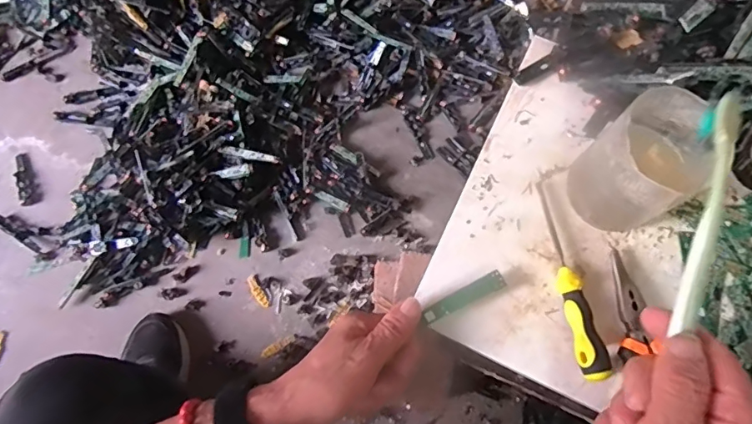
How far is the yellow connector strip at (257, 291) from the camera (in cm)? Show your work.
Edge pixels: (248, 276), (267, 307)
Actual span: about 6.2 cm
Span in pixels = sqrt((267 - 248)^2 + (307 - 276)^2) = 36 px
Focal length: about 490 px
Distance = focal length * actual span / span in pixels = 490 * 6.2 / 36 = 84.4 cm
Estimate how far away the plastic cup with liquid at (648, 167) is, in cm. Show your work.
Edge pixels: (584, 221), (708, 103)
Actual span: about 12.8 cm
Span in pixels = sqrt((708 - 584)^2 + (221 - 103)^2) = 171 px
Distance = focal length * actual span / span in pixels = 490 * 12.8 / 171 = 36.7 cm
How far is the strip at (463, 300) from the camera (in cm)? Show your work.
Edge pixels: (421, 318), (502, 276)
Actual span: about 7.0 cm
Span in pixels = sqrt((502 - 421)^2 + (318 - 276)^2) = 91 px
Distance = focal length * actual span / span in pixels = 490 * 7.0 / 91 = 37.7 cm
